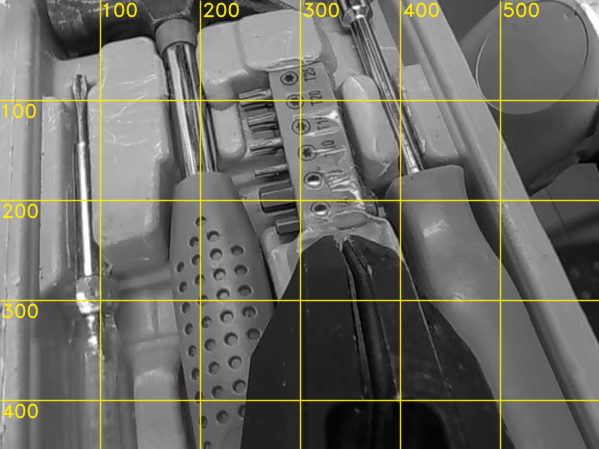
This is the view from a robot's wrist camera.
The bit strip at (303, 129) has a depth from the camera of 113 mm.
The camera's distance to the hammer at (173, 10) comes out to 131 mm.
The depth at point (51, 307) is 102 mm.
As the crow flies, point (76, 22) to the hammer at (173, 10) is 28 mm.
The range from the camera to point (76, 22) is 133 mm.
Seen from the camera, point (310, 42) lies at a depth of 123 mm.
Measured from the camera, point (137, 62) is 123 mm away.
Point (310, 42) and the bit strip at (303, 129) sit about 27 mm from each other.
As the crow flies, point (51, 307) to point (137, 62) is 64 mm.
